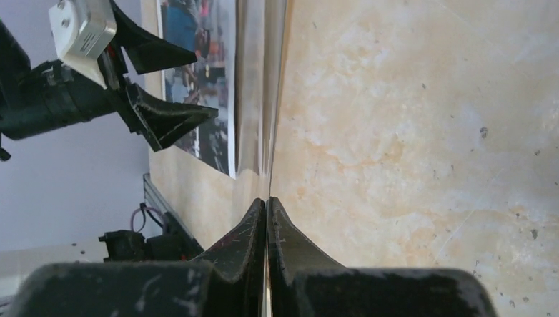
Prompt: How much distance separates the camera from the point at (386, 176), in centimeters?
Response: approx. 22.3 cm

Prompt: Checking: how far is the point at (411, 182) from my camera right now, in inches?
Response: approx. 8.2 in

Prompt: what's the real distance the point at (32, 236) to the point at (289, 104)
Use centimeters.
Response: approx. 79.0 cm

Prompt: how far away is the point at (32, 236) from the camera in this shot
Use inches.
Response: approx. 29.0 in

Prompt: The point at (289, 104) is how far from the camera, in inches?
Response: approx. 11.8 in

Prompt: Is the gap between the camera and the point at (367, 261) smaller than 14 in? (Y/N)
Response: Y

